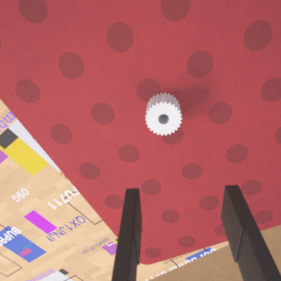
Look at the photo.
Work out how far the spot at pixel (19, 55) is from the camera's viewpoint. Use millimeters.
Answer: around 192 mm
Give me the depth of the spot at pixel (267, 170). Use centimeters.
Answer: around 22.5 cm
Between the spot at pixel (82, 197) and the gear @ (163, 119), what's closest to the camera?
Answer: the gear @ (163, 119)
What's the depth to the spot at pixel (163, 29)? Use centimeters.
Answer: around 17.4 cm
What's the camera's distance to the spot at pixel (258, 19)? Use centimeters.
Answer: around 16.5 cm
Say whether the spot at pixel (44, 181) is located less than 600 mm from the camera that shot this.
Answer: yes
